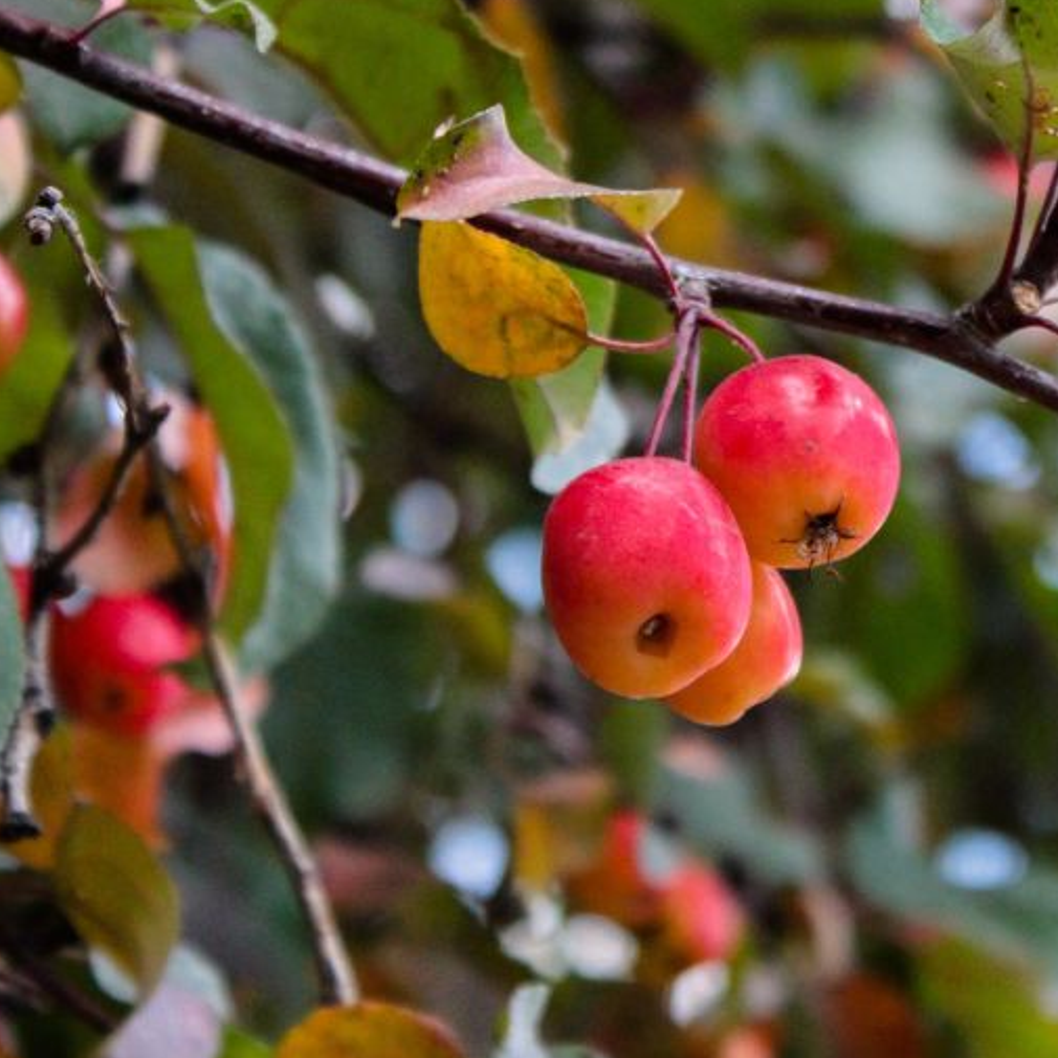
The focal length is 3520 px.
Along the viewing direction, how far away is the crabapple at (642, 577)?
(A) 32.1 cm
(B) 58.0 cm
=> A
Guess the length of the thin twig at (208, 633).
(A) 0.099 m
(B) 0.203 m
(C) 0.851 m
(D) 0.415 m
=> A
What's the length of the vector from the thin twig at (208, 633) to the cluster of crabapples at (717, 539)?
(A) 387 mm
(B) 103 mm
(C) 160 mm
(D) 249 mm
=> B
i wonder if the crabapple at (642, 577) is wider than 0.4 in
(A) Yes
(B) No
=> A
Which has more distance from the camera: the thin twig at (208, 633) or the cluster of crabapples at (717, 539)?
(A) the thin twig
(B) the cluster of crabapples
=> A
